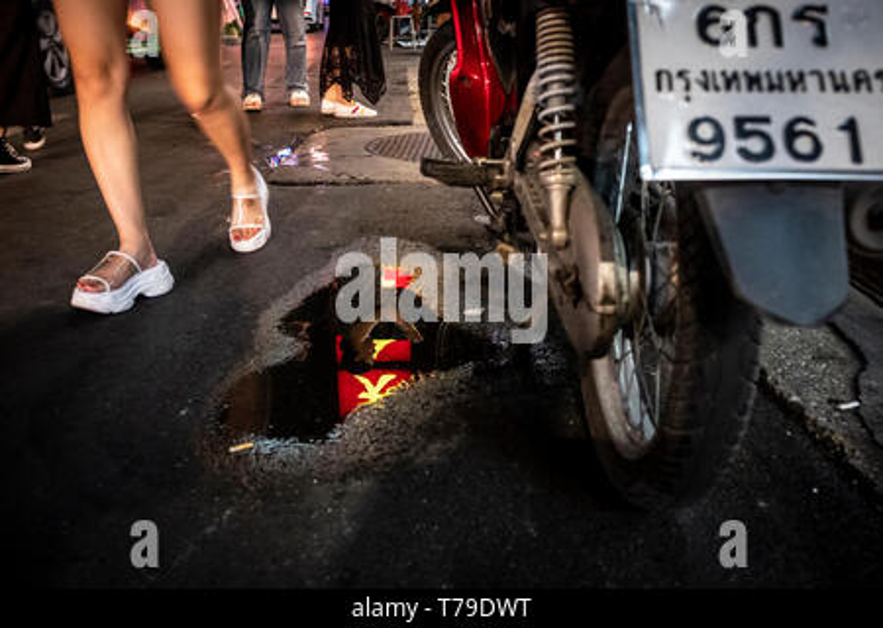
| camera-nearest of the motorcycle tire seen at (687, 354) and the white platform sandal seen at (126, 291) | The motorcycle tire |
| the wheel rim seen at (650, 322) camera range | 41.8 inches |
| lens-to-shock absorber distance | 40.9 inches |
